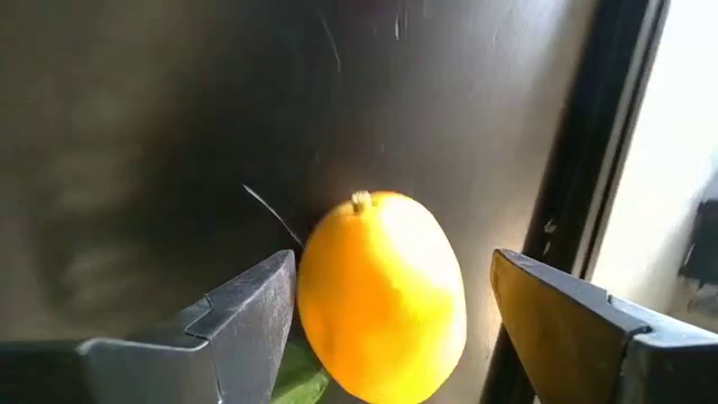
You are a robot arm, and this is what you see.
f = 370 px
Where is the yellow lemon at column 379, row 286 relative to my fingertips, in my own frame? [centimeters]
Answer:
0.6 cm left, 0.8 cm down and 0.0 cm back in the gripper frame.
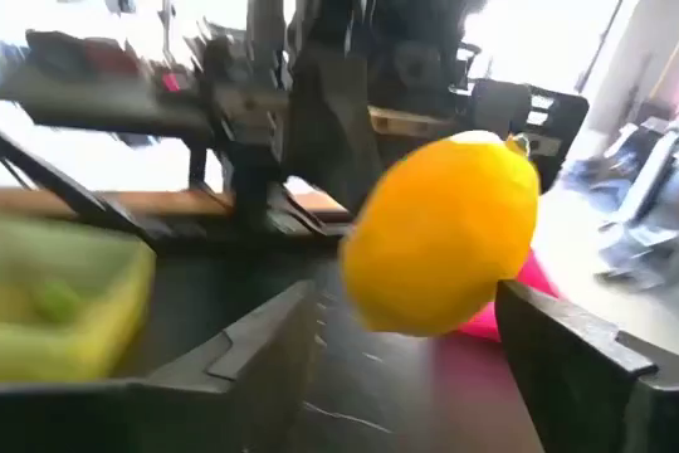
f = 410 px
Where is the yellow lemon at column 438, row 240 relative to my fingertips, in my own frame? [centimeters]
Answer:
0.8 cm right, 1.1 cm up and 1.2 cm forward in the gripper frame.
